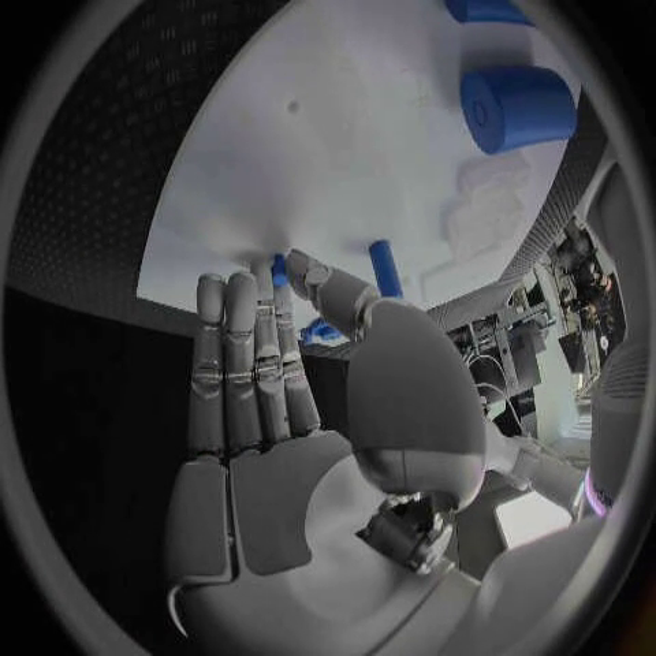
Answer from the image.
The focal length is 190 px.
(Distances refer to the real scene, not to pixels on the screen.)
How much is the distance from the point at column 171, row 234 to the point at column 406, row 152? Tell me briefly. ~145mm
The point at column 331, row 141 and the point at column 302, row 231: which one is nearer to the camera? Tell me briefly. Going with the point at column 331, row 141.
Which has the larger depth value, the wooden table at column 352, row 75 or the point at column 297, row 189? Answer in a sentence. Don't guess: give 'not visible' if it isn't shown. not visible
